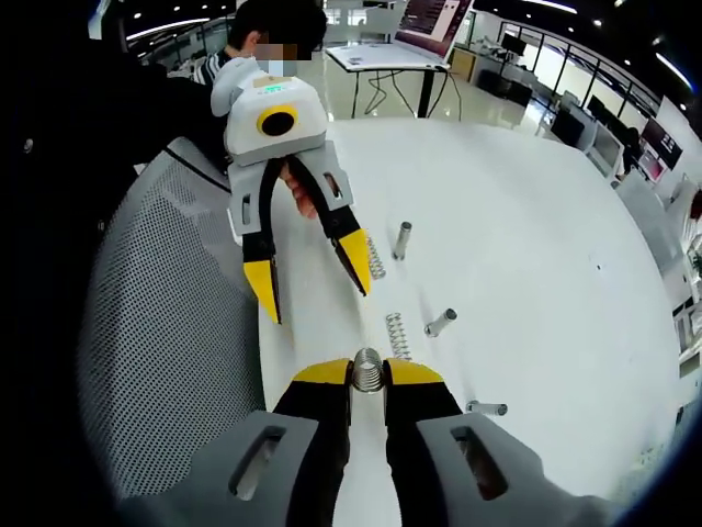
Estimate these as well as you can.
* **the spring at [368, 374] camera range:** 113 mm
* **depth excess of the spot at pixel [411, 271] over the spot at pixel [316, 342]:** 45 mm
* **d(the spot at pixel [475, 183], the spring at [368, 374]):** 384 mm
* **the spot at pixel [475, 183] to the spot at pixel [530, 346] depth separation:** 153 mm
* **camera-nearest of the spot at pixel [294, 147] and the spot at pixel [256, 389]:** the spot at pixel [294, 147]
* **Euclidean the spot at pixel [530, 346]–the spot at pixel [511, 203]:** 255 mm
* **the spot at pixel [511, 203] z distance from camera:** 348 mm
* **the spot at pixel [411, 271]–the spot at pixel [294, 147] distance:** 188 mm
